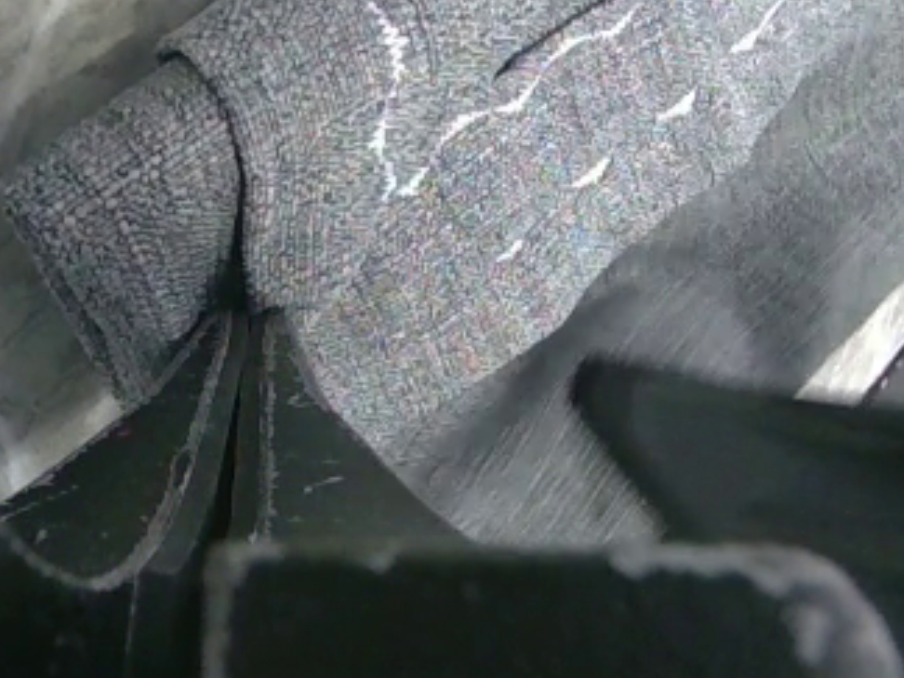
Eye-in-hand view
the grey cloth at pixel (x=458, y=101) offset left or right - right 29 mm
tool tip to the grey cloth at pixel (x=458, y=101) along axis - 29 mm
